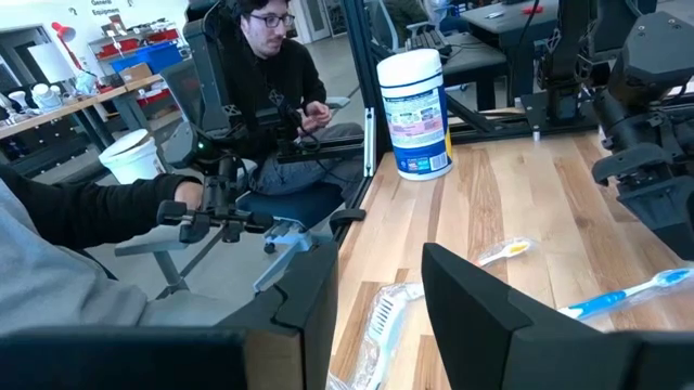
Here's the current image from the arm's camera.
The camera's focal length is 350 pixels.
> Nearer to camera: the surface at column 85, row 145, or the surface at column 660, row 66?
the surface at column 660, row 66
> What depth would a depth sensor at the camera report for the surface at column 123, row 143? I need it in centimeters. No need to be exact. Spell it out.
two hundred eighty-one centimetres
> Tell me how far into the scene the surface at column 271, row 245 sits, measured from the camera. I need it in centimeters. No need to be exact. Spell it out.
two hundred eight centimetres
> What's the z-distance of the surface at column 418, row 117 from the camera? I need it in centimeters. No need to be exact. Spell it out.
fifty-nine centimetres
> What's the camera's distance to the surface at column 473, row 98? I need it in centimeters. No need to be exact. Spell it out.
one hundred twelve centimetres
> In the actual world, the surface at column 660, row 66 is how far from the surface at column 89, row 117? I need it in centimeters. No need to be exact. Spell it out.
three hundred eighty-seven centimetres
